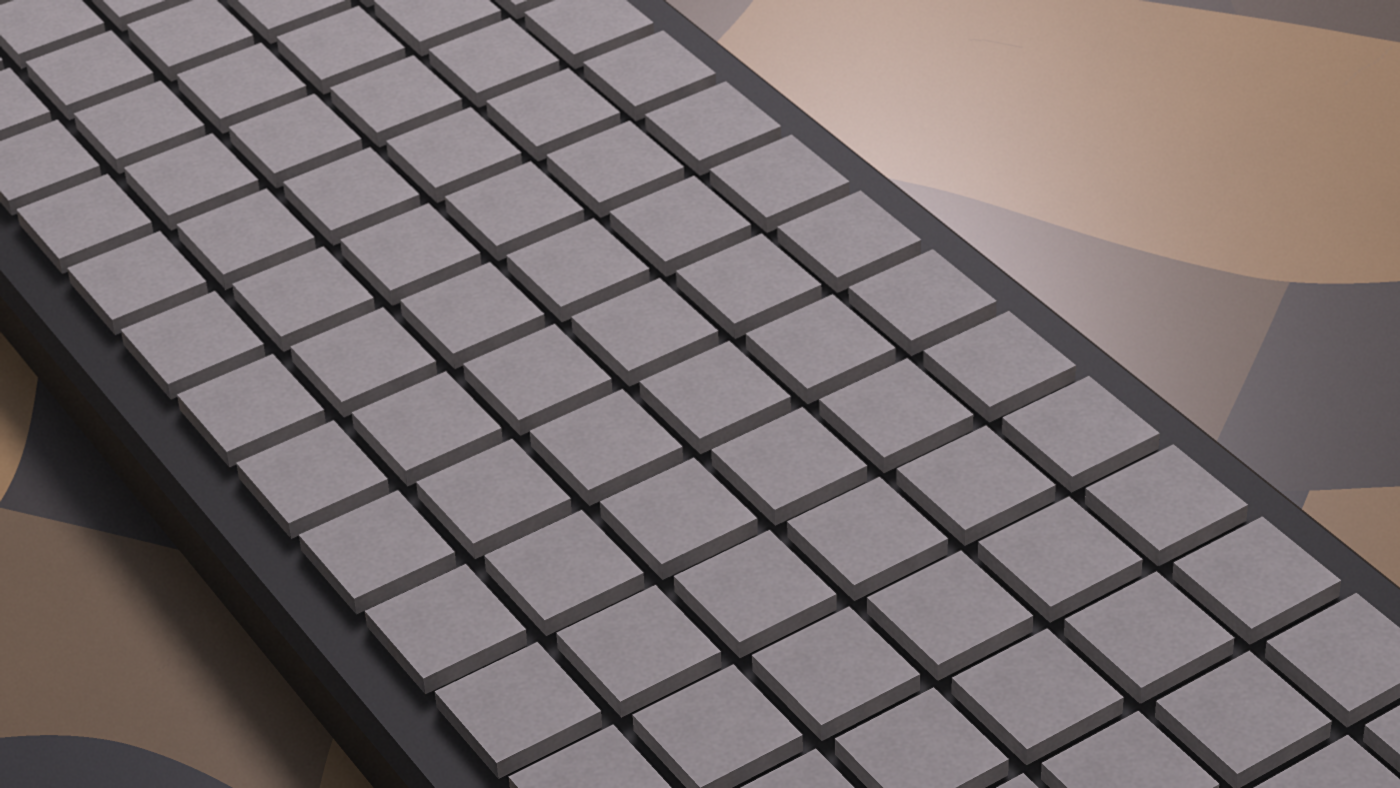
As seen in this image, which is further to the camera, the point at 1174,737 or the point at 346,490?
the point at 346,490

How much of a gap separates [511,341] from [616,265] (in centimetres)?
2.2

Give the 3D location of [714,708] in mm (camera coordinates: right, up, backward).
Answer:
(2, -41, -422)

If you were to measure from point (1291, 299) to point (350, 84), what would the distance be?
0.159 meters

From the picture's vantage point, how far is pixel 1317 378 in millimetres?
495

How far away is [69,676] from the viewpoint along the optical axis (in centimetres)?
45.5

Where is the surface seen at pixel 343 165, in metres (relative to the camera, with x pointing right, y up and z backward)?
(-0.058, 0.037, -0.519)

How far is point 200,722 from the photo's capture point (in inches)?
17.60

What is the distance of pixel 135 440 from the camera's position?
0.474m

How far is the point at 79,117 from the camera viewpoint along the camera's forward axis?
1.745 feet

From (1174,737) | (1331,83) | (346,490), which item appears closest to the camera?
(1174,737)

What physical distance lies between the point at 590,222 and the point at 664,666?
0.100 metres

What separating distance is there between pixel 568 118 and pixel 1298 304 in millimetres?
122

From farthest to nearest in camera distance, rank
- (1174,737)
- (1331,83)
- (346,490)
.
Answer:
(1331,83) > (346,490) > (1174,737)

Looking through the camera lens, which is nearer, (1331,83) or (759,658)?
(759,658)

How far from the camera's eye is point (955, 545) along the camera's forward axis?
449 mm

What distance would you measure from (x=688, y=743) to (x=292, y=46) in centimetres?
17.9

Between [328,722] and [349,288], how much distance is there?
8.2 cm

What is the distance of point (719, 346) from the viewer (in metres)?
0.480

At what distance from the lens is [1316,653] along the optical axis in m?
0.426

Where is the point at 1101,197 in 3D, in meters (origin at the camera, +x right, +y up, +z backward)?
(0.067, 0.033, -0.533)

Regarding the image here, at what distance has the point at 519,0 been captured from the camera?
21.82 inches

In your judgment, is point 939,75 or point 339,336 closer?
point 339,336
